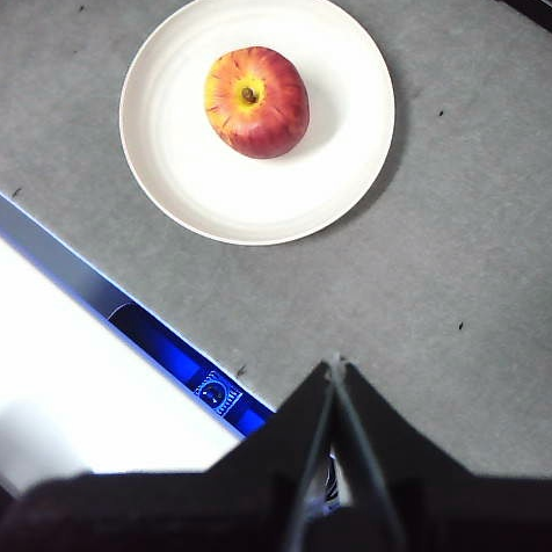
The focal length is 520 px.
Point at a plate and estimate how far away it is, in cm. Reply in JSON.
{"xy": [230, 197], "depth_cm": 38.8}
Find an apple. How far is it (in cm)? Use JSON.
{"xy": [255, 102], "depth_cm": 34.4}
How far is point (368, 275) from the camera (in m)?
0.39
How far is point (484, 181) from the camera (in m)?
0.40
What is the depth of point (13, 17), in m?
0.42
